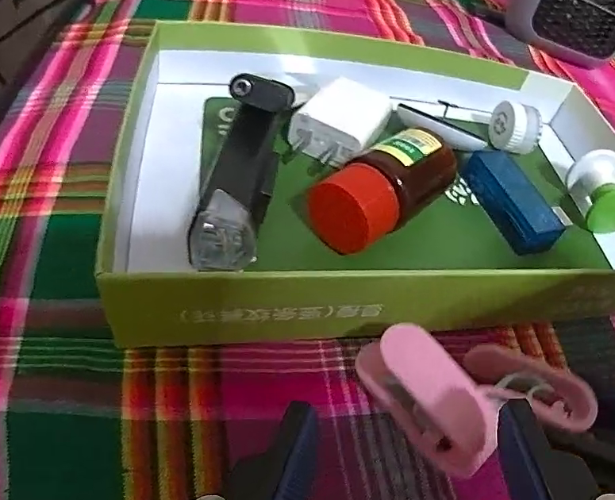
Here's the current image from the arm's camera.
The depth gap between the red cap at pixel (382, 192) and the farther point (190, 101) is 6.0 centimetres.
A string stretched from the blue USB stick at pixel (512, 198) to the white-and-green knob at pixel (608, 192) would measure 5.2 centimetres.
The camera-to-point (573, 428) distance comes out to 12.7 centimetres.
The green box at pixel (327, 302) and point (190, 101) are 13.4 centimetres apart.
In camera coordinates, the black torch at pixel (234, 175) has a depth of 15.4 centimetres.
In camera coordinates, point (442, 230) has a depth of 19.4 centimetres.
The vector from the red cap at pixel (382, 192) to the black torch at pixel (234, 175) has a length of 4.8 centimetres.
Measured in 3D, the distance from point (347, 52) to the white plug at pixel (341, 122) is 5.5 centimetres.
